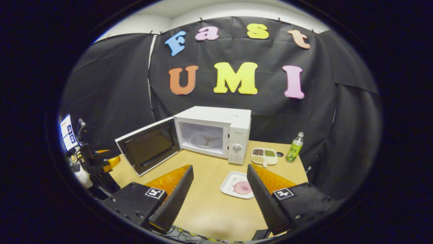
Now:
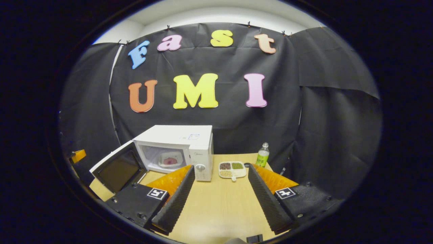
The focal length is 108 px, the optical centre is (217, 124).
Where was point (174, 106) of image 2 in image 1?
[215, 90]
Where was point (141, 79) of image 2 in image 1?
[182, 65]
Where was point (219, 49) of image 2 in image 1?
[256, 41]
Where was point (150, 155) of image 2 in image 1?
[186, 134]
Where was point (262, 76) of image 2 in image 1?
[300, 69]
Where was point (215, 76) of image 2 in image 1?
[255, 65]
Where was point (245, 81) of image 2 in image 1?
[284, 72]
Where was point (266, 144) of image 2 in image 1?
[301, 133]
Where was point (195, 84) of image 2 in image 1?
[235, 71]
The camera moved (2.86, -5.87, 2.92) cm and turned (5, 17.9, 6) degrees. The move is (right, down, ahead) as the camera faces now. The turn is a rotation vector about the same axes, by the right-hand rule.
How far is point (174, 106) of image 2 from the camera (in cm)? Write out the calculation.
In image 1: (215, 90)
Lens distortion: too large to triangulate
Depth ≈ 78.7 cm
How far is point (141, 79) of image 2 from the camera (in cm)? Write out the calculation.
In image 1: (182, 65)
Lens distortion: too large to triangulate
Depth ≈ 66.8 cm
